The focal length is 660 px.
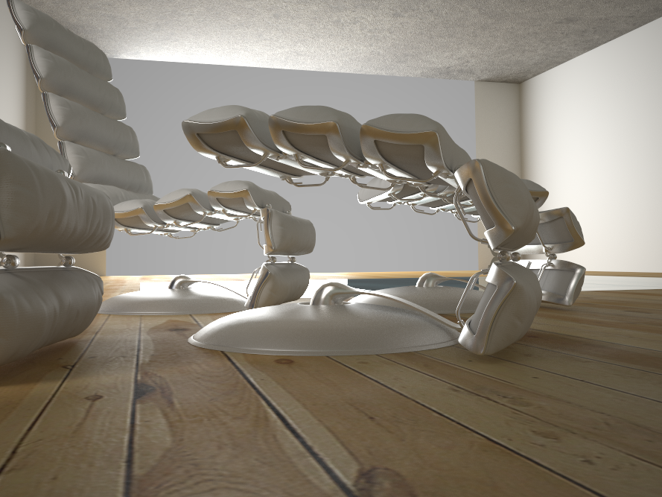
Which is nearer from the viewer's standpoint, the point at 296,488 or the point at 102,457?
the point at 296,488

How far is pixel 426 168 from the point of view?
1126 mm

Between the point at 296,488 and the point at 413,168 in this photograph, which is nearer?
the point at 296,488

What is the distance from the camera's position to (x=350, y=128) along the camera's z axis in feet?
3.62

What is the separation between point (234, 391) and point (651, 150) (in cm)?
669

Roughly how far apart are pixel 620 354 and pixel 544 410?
0.46 metres

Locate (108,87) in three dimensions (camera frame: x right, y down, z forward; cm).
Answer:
(-80, -58, 233)

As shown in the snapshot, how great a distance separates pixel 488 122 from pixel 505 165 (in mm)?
609

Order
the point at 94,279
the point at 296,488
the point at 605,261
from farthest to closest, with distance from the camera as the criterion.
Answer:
the point at 605,261, the point at 94,279, the point at 296,488

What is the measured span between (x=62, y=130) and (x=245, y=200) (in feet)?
2.03

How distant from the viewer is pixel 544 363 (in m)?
0.97

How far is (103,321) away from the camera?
67.2 inches

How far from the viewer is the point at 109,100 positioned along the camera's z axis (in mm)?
2332

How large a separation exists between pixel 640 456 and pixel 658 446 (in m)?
0.04

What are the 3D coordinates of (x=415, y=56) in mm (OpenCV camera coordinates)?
(961, -2178, 7457)

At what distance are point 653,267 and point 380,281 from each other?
11.0 ft

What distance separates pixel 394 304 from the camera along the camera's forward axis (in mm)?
1928

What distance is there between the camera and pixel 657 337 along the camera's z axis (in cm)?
127

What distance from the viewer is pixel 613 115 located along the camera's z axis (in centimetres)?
704

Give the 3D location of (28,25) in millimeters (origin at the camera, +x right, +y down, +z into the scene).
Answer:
(-924, -681, 1976)

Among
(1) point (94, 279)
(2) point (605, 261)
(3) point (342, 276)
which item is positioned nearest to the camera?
(1) point (94, 279)

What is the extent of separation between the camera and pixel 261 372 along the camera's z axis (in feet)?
3.00
